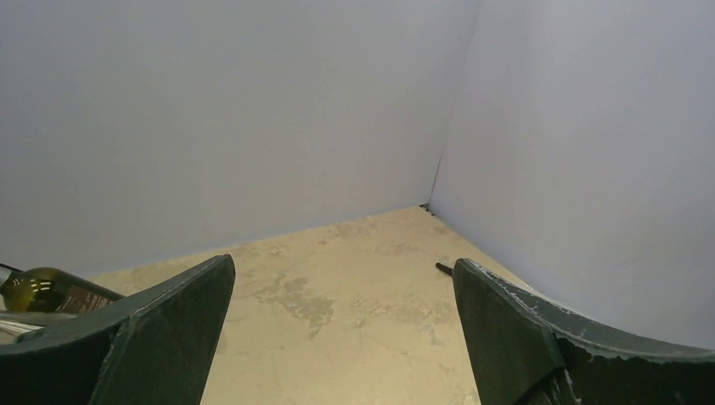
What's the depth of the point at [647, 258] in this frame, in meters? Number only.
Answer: 0.756
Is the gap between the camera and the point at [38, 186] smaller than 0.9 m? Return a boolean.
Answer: True
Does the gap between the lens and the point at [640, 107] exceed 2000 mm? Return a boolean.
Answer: False
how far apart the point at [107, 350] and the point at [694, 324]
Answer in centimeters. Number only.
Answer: 97.5
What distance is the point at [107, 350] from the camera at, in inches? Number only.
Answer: 2.9
